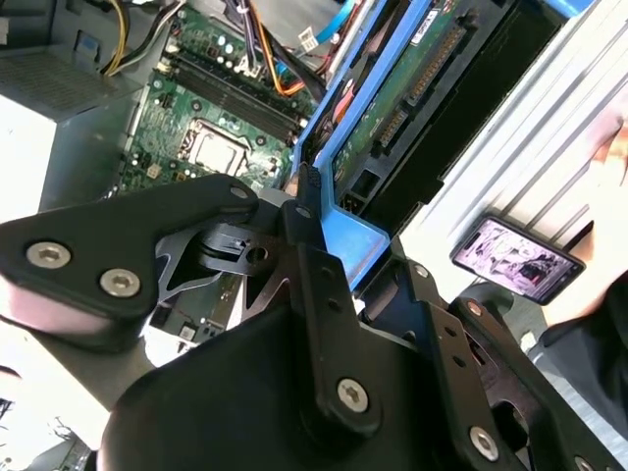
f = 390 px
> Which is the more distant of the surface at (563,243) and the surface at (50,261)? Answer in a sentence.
Checking the surface at (563,243) against the surface at (50,261), the farther from the camera turns out to be the surface at (563,243).
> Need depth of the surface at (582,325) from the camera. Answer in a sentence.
The camera sees the surface at (582,325) at a depth of 53.8 cm.
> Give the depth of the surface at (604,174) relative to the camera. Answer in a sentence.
The distance from the camera to the surface at (604,174) is 41.4 cm.
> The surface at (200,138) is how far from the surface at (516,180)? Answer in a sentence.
The estimated distance from the surface at (200,138) to the surface at (516,180) is 35.9 cm.
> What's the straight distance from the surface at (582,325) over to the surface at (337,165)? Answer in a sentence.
distance from the surface at (582,325) to the surface at (337,165) is roughly 55.5 cm
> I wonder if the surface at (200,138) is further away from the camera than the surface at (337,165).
Yes.
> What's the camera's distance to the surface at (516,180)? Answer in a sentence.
Along the camera's viewing axis, the surface at (516,180) is 44.6 cm out.
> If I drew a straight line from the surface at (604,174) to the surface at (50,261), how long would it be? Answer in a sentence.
The real-world distance between the surface at (604,174) and the surface at (50,261) is approximately 50.5 cm.
